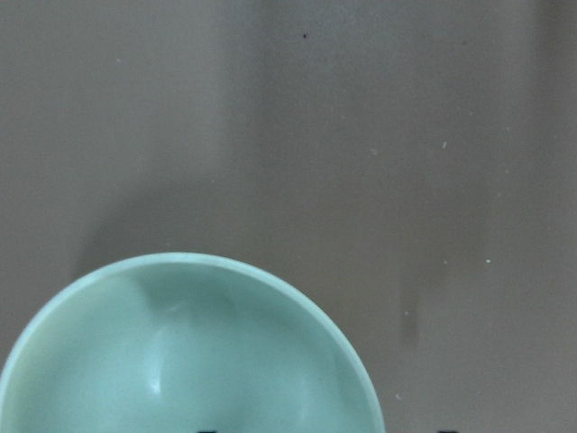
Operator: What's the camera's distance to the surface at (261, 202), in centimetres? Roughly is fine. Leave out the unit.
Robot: 19
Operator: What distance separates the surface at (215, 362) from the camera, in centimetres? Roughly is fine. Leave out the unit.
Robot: 19
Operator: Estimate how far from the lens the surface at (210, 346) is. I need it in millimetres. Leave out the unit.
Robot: 189
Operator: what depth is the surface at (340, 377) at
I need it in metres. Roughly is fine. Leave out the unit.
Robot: 0.17
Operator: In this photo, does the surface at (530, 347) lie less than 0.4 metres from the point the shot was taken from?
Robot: yep
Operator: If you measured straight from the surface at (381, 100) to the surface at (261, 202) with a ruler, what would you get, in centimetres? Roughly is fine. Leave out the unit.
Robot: 7
